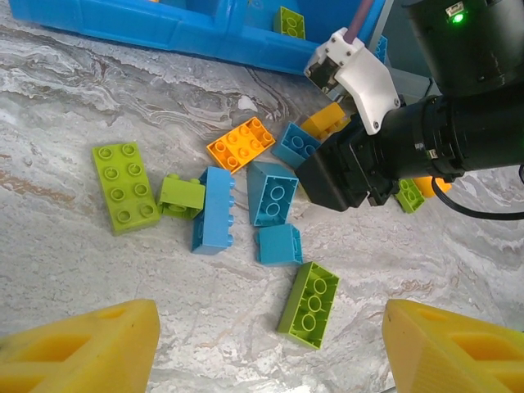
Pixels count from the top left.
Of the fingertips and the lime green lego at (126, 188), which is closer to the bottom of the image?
The fingertips are nearer the bottom of the image than the lime green lego at (126, 188).
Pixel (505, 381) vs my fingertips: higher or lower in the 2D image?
Pixel (505, 381) is lower in the 2D image.
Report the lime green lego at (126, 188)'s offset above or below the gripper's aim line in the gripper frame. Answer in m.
Move the gripper 0.022 m down.
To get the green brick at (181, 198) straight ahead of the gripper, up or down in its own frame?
It's down.
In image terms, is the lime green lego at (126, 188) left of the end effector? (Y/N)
Y
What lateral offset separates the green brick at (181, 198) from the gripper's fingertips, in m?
0.064 m left, roughly.
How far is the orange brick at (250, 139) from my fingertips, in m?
0.220 m.
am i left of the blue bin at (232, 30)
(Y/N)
N
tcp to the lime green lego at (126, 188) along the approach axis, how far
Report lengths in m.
That'd be 0.139 m.
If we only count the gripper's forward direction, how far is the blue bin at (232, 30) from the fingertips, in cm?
Approx. 24.1 cm.
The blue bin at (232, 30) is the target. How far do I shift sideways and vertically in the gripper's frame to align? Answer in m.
It's 0.033 m left and 0.082 m up in the gripper's frame.
